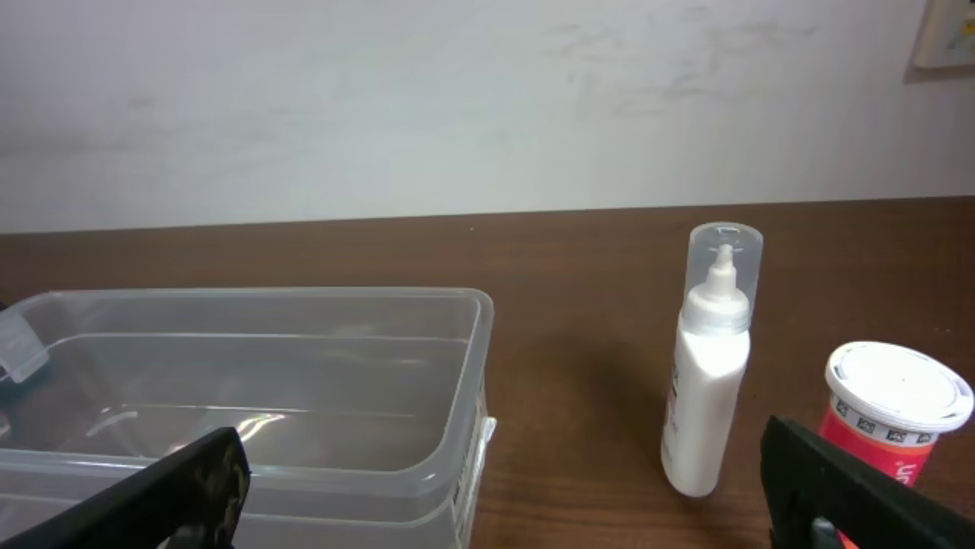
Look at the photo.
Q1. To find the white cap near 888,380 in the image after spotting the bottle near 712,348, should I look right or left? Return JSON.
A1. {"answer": "right"}

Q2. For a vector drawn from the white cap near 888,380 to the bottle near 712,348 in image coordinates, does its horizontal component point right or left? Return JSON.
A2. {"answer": "left"}

